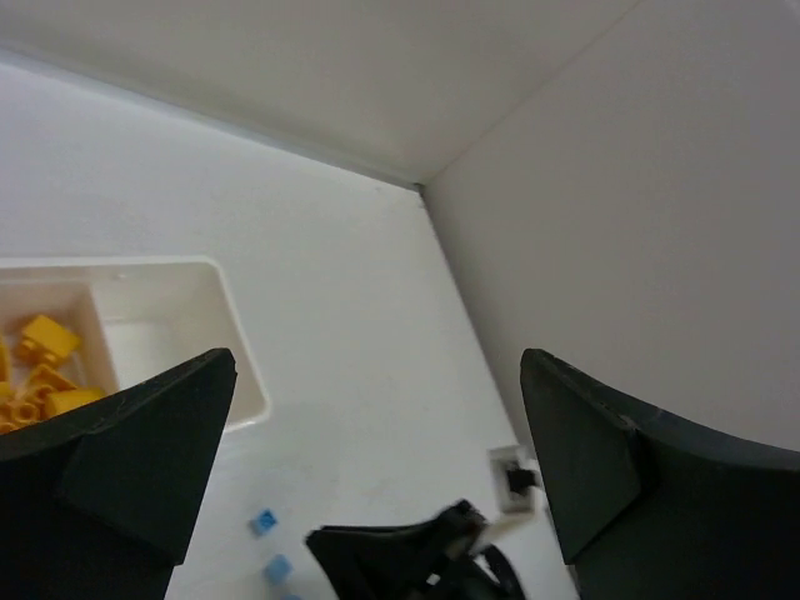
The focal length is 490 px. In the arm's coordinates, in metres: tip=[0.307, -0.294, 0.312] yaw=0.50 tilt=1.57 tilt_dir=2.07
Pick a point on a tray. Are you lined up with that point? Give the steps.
Tray: at (233, 325)
Spot straight below the gripper: (101, 549)
Gap right in the image ~ 0.020 m
Gap up in the image ~ 0.149 m
Image right, in the arm's axes = (cos(yaw), sin(yaw)) = (cos(0.50), sin(0.50)) = (0.878, 0.479)
Image up, in the arm's axes = (-sin(yaw), cos(yaw)) = (-0.479, 0.878)
Move = gap right * image right + gap up * image up = 0.020 * (0.878, 0.479) + 0.149 * (-0.479, 0.878) = (-0.054, 0.140) m
Goal = tip + move = (0.307, -0.294) + (-0.054, 0.140) = (0.253, -0.154) m
Distance to move = sqrt((-0.054)**2 + 0.140**2) = 0.150 m
Lined up (within 0.02 m)? 0.150 >= 0.02, so no
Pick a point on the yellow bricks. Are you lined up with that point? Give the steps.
Yellow bricks: at (45, 358)
Spot straight below the gripper: (101, 549)
Gap right in the image ~ -0.083 m
Gap up in the image ~ 0.104 m
Image right, in the arm's axes = (cos(yaw), sin(yaw)) = (cos(0.50), sin(0.50)) = (0.878, 0.479)
Image up, in the arm's axes = (-sin(yaw), cos(yaw)) = (-0.479, 0.878)
Move = gap right * image right + gap up * image up = -0.083 * (0.878, 0.479) + 0.104 * (-0.479, 0.878) = (-0.123, 0.052) m
Goal = tip + move = (0.307, -0.294) + (-0.123, 0.052) = (0.184, -0.242) m
Distance to move = sqrt((-0.123)**2 + 0.052**2) = 0.134 m
Lined up (within 0.02 m)? 0.134 >= 0.02, so no
